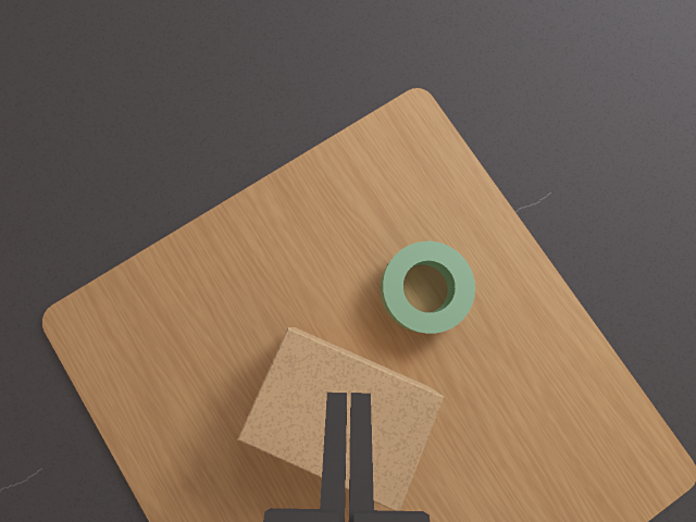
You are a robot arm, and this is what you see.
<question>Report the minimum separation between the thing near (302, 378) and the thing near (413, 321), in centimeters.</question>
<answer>2.7</answer>
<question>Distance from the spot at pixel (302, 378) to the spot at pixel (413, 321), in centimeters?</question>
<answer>7.4</answer>
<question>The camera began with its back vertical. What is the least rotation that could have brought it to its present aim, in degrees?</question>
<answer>82</answer>
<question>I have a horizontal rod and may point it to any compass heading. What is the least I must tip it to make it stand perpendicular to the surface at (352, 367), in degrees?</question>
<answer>90</answer>
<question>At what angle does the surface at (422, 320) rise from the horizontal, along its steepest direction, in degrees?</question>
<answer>0</answer>
